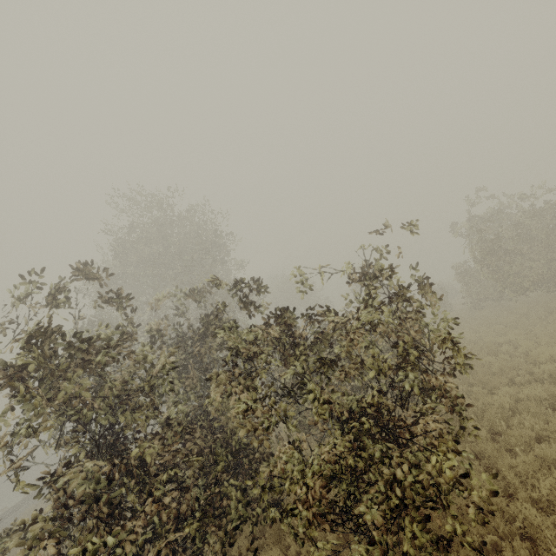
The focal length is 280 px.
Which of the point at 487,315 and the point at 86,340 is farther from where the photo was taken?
the point at 487,315

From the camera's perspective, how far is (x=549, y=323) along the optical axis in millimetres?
13078

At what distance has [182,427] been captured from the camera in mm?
5836

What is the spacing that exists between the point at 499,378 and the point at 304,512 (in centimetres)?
897

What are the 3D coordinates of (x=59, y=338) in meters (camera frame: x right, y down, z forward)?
(-3.85, 1.06, 4.90)

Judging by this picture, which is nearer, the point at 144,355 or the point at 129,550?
the point at 129,550

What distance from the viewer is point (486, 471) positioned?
649 cm

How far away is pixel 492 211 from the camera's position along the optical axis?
17.9 metres

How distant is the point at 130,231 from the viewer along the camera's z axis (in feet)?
57.5

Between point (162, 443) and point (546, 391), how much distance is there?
984cm

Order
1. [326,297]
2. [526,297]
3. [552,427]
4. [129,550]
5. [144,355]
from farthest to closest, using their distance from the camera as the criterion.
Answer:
[326,297]
[526,297]
[552,427]
[144,355]
[129,550]

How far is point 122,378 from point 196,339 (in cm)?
217

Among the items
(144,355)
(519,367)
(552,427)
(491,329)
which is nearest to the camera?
(144,355)

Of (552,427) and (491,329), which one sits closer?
(552,427)

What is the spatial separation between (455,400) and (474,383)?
7471 millimetres

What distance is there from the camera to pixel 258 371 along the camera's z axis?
17.0 ft

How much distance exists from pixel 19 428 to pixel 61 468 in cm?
95

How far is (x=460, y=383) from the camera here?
10.7 meters

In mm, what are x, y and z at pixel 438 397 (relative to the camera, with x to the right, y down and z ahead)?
(2975, 2217, 5160)

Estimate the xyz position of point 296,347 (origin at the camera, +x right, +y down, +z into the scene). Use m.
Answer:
(0.36, 1.34, 5.41)

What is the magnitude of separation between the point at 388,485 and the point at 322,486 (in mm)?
912

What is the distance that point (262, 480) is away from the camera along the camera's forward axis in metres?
4.47

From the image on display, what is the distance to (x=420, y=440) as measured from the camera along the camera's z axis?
13.7 ft
